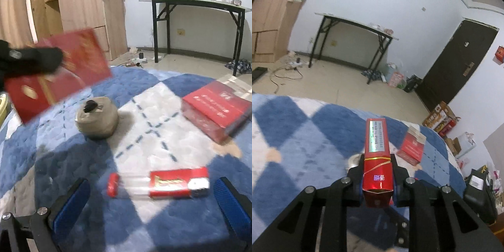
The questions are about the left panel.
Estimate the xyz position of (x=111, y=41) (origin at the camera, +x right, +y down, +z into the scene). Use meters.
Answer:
(-0.211, -0.994, 1.595)

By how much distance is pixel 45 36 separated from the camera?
1.744 m

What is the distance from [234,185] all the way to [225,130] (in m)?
0.047

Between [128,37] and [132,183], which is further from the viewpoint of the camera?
[128,37]

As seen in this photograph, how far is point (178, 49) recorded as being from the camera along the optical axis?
160.7 centimetres

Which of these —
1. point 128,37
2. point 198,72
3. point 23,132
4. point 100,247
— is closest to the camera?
point 100,247

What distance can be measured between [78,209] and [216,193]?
0.099 metres

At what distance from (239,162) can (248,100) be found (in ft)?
0.218

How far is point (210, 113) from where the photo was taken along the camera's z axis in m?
0.117

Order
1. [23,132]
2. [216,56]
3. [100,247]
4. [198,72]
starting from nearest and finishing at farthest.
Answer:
1. [100,247]
2. [23,132]
3. [198,72]
4. [216,56]

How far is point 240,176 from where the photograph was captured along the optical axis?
9.1cm

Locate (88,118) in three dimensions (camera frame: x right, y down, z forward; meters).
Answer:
(-0.037, -0.008, 0.146)

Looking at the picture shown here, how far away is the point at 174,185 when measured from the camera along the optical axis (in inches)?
3.86

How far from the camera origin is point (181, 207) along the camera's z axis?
9.3 cm

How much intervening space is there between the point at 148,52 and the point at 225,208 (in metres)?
1.997

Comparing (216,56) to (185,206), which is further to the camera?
(216,56)

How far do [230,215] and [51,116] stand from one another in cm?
24.6

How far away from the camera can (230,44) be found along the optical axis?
1.219 meters

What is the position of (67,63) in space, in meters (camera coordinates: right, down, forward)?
(-0.049, -0.050, 0.108)

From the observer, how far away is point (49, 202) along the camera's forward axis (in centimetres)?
12.0

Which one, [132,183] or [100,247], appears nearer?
[100,247]

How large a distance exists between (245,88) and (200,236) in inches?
6.19

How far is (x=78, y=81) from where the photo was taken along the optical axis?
4.62 inches
